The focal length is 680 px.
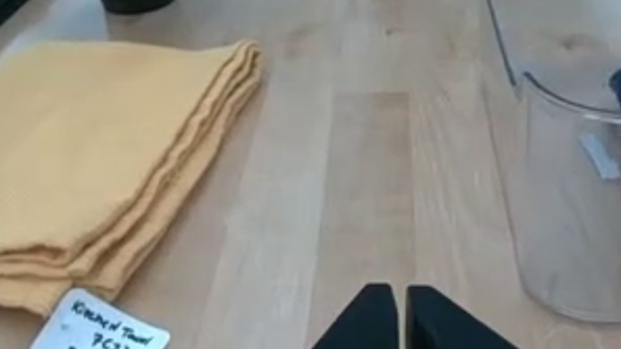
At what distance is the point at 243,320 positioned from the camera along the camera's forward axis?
295 millimetres

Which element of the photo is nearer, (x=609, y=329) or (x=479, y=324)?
(x=479, y=324)

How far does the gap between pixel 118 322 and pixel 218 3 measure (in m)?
0.364

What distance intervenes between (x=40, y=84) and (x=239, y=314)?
9.66 inches

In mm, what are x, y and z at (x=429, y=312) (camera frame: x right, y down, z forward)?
(17, 19, 92)

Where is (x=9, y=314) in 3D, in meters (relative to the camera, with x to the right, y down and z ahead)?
(-0.136, 0.064, 0.310)

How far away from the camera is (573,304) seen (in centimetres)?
27.6

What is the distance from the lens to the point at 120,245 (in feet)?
1.060

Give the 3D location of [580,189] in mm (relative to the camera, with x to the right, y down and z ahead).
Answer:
(97, 5, 239)

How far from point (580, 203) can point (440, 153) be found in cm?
14.3

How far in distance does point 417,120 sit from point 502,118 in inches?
2.02

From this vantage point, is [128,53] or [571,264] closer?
[571,264]

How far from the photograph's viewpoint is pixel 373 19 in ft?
1.761

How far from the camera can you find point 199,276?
32.0cm

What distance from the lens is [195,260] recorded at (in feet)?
1.082

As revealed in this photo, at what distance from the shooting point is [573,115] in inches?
8.64

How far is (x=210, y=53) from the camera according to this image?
1.528 feet

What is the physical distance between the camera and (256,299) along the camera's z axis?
0.996 ft

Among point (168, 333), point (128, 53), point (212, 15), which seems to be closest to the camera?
point (168, 333)

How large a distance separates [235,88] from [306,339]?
0.206 m

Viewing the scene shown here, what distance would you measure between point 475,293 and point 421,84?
18.9cm

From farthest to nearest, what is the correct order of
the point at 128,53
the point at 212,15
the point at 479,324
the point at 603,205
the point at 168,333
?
1. the point at 212,15
2. the point at 128,53
3. the point at 168,333
4. the point at 603,205
5. the point at 479,324

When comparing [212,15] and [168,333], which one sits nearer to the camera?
[168,333]
